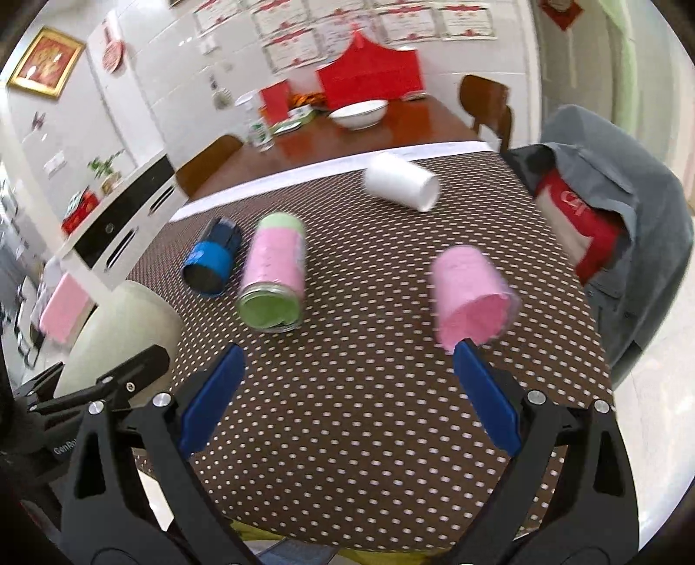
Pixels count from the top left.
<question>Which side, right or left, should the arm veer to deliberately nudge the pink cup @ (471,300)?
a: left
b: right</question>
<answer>b</answer>
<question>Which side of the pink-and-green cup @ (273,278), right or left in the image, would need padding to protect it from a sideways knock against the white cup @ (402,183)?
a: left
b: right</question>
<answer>b</answer>
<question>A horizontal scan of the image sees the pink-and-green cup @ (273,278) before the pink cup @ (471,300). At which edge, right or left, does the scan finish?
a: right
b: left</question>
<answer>a</answer>
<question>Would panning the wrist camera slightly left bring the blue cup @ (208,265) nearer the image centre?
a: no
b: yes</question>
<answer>b</answer>
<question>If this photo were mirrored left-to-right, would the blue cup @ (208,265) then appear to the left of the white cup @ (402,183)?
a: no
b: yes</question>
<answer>a</answer>
